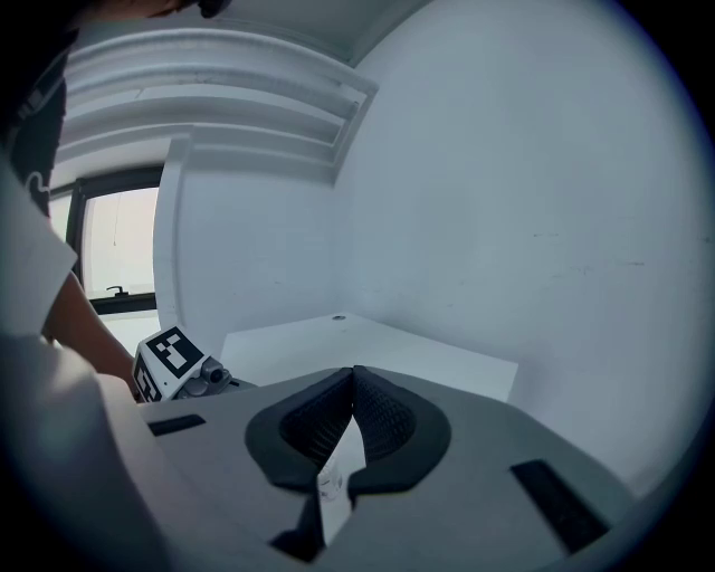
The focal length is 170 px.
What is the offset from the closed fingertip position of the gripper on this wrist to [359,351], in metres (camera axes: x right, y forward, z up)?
(0.010, 0.380, -0.150)

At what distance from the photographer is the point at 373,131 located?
26.91 inches

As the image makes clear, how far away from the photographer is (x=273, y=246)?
0.863m

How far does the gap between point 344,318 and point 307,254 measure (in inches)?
17.91

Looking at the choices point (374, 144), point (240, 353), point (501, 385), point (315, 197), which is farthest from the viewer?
point (315, 197)

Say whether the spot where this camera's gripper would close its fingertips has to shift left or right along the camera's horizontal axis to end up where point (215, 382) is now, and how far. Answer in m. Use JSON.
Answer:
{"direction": "left", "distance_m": 0.162}

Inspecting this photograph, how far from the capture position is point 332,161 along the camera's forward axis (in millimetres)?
1014

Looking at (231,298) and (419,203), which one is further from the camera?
(231,298)

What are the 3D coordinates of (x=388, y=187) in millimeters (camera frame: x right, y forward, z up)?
(131, 670, 422)

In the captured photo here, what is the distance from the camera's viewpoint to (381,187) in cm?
70.0

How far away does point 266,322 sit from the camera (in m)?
0.855

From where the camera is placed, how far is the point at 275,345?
0.524 meters

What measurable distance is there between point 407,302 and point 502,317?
0.343 m

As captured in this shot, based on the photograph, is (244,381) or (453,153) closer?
(244,381)

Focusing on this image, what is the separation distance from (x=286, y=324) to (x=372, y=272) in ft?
1.549

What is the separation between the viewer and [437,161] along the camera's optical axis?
0.477 m

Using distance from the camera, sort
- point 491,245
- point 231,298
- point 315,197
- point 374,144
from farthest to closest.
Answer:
point 315,197 → point 231,298 → point 374,144 → point 491,245

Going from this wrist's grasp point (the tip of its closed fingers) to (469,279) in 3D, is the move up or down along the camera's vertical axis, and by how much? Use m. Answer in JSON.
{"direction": "up", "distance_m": 0.065}

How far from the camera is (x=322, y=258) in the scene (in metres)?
1.027

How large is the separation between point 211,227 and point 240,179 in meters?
0.310

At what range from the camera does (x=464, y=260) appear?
46.5 centimetres

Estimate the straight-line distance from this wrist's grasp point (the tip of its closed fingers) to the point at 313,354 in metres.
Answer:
0.419

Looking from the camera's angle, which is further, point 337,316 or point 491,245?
point 337,316

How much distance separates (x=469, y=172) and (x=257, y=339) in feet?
3.014

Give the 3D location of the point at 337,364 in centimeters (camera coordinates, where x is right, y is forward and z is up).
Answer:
(-5.3, 41.9, -21.4)

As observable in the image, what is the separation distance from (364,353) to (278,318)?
2.071 feet

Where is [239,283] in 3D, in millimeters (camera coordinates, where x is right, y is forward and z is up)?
(-617, 775, 4)
